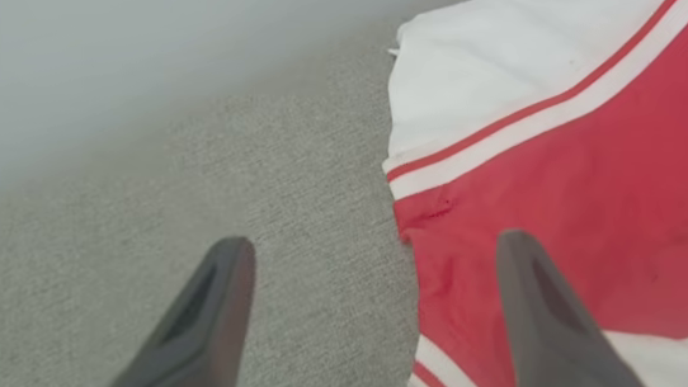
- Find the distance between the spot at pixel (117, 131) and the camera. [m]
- 0.507 meters
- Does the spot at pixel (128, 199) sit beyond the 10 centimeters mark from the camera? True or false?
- true
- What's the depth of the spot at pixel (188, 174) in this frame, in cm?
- 29.7 centimeters
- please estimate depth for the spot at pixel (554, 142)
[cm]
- 22.1 centimeters
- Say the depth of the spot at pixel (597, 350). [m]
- 0.076 meters
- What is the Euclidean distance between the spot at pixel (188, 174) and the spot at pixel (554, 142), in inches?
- 6.6 inches
